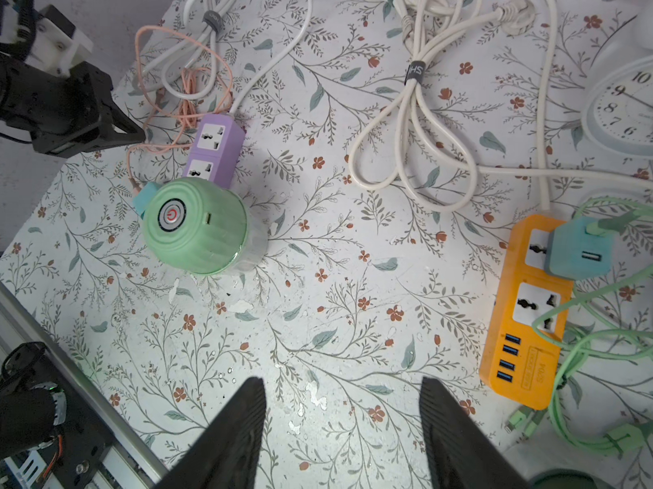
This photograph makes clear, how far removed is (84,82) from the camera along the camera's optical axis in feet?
0.986

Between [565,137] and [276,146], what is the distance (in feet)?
1.128

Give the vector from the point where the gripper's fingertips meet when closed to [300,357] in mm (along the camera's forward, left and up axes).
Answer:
(218, 35, -70)

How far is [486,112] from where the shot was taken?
311 millimetres

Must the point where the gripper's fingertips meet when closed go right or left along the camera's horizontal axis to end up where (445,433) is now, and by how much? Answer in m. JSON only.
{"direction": "right", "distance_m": 0.026}

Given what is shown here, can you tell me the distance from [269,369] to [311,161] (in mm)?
243

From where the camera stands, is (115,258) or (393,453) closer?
(393,453)

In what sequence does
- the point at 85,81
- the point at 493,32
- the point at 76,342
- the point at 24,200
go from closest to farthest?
the point at 85,81, the point at 493,32, the point at 76,342, the point at 24,200

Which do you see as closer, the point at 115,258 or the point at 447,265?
the point at 447,265

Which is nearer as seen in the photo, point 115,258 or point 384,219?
point 384,219

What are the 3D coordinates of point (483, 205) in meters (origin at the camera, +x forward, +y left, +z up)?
(0.293, -0.175, 0.040)

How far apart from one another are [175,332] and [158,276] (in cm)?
7.7

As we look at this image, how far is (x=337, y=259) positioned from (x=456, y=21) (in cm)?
30.1

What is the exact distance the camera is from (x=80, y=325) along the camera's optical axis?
0.401 metres

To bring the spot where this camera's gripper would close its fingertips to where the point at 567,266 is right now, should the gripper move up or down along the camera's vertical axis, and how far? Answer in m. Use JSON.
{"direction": "up", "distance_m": 0.033}

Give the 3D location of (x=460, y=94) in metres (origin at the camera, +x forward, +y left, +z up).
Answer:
(0.324, -0.165, 0.172)

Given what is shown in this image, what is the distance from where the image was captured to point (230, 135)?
14.47 inches

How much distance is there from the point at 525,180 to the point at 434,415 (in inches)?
11.76

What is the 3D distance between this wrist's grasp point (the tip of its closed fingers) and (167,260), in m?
0.225

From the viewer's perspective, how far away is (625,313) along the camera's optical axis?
24.3 centimetres

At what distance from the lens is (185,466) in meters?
0.064

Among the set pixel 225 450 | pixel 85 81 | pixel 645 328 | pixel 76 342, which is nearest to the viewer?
pixel 225 450

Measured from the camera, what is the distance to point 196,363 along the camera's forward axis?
1.135ft

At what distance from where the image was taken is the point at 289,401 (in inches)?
12.14

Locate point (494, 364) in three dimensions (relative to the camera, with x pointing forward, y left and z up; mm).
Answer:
(238, -151, -100)

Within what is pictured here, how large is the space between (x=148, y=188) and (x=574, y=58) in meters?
0.552

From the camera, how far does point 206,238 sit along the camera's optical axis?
25.3cm
